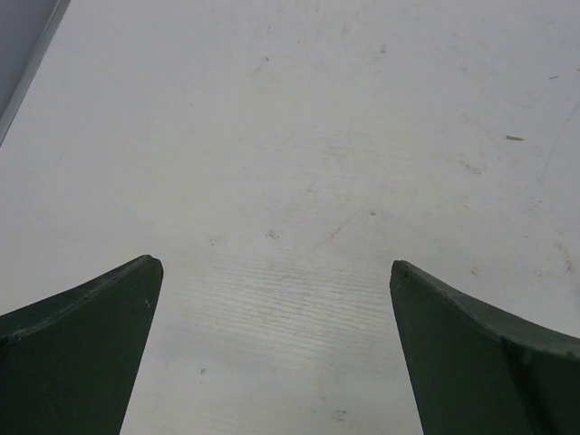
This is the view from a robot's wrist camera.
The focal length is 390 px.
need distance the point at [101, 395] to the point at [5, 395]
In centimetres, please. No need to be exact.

4 cm.

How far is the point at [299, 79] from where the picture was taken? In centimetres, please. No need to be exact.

32 cm.

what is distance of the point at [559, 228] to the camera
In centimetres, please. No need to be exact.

27 cm.

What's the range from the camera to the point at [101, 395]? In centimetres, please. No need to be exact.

10 cm.

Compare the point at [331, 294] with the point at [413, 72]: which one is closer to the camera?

The point at [331, 294].

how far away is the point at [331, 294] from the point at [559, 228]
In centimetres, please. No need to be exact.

16 cm.

